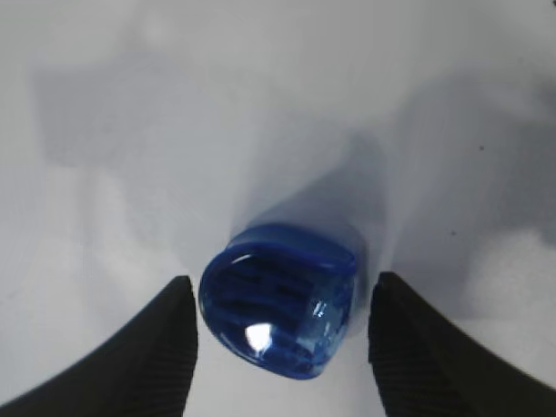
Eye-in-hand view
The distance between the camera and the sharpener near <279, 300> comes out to twelve centimetres.
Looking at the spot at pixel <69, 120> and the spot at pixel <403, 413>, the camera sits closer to the spot at pixel <403, 413>.
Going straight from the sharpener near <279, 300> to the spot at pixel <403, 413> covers four centimetres.
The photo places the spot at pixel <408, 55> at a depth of eleven centimetres.
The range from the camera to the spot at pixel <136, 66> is thirteen centimetres.
